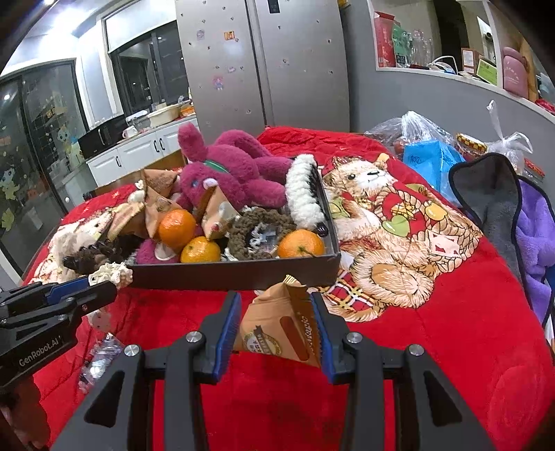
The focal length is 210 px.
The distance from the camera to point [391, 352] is 68 millimetres.
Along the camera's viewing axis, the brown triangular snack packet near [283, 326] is 87 millimetres out.
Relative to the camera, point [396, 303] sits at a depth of 156 millimetres.
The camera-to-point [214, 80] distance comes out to 887 millimetres.
